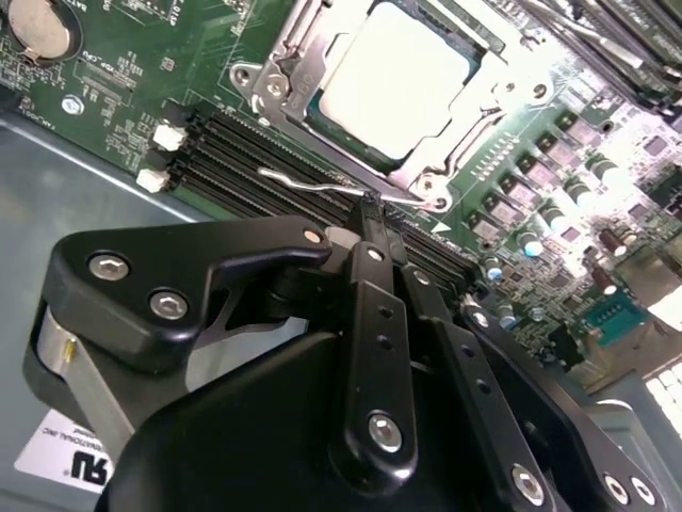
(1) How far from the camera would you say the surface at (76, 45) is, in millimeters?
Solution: Around 150 mm.
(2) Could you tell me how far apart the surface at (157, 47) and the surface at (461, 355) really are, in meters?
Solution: They're about 0.147 m apart.
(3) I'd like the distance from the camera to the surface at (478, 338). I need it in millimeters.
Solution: Its depth is about 109 mm.
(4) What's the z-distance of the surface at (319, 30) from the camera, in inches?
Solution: Approximately 5.5 in.
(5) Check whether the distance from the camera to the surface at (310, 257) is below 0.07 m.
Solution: nope
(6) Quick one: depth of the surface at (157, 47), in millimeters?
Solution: Around 151 mm.
